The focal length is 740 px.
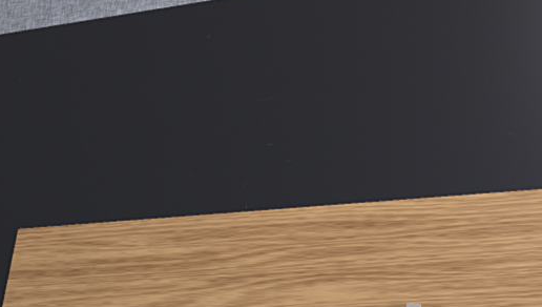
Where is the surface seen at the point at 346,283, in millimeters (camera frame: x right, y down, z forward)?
(45, 77, 436)

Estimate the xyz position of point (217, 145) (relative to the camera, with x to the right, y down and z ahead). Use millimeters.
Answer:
(-36, -5, 508)

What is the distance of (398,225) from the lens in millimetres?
446

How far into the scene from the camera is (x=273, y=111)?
51.1cm

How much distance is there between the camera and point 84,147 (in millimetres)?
535

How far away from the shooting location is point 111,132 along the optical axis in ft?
1.757

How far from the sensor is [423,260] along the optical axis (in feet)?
1.415

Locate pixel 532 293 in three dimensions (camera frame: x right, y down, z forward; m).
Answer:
(0.147, 0.079, 0.406)

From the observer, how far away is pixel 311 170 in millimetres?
481

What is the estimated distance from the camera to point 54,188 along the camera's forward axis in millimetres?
524

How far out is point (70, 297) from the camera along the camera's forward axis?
0.477m

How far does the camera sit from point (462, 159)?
0.459m
